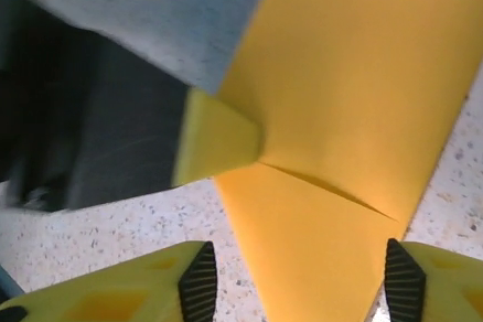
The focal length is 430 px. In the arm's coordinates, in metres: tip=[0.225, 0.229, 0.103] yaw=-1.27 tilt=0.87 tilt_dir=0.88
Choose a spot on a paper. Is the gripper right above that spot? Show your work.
Paper: at (361, 53)
Spot straight below the gripper: (434, 235)
Offset right in the picture ≈ -0.017 m
Offset up in the picture ≈ 0.073 m
Picture right, in the arm's axes = (cos(yaw), sin(yaw)) = (cos(-1.27), sin(-1.27)) = (0.296, -0.955)
Picture up, in the arm's axes = (-sin(yaw), cos(yaw)) = (0.955, 0.296)
Move = offset right × picture right + offset up × picture up = -0.017 × (0.296, -0.955) + 0.073 × (0.955, 0.296) = (0.065, 0.038) m
Target = tip + move = (0.225, 0.229) + (0.065, 0.038) = (0.290, 0.267) m
Length of the move = √(0.065² + 0.038²) = 0.075 m
Lined up (within 0.02 m)? 0.075 ≥ 0.02, so no
